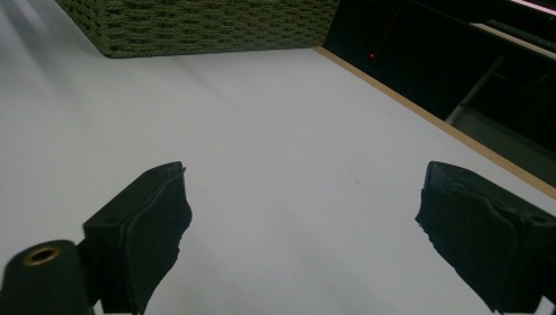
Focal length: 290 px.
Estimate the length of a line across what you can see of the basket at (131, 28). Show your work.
True size ≈ 36.9 cm
Edge pixels: (81, 28), (327, 28)
Size in pixels = 327 - 81 = 246 px
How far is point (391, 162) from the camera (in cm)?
30.3
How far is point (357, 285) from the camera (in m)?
0.178
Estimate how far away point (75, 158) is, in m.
0.190
